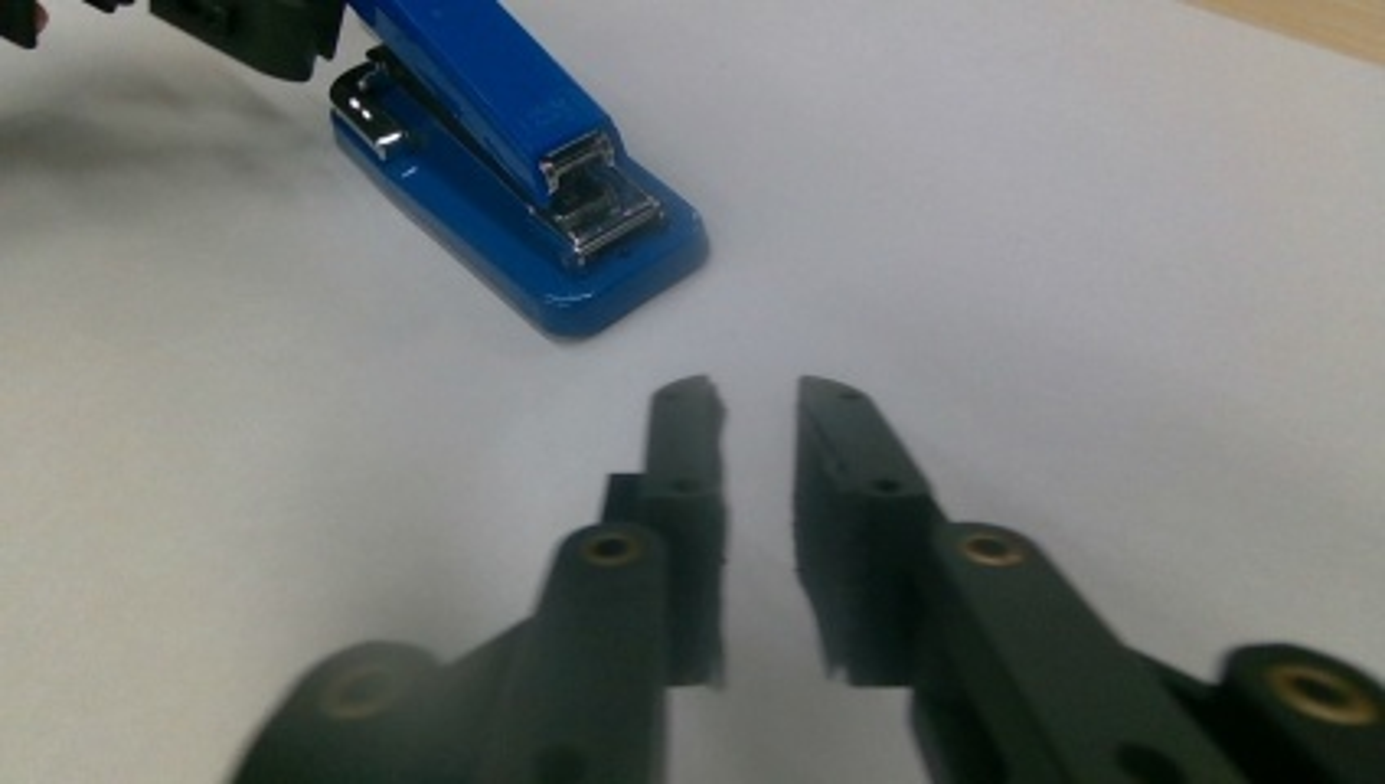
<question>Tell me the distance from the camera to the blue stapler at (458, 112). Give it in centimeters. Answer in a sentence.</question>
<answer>The picture puts the blue stapler at (458, 112) at a depth of 17.2 cm.</answer>
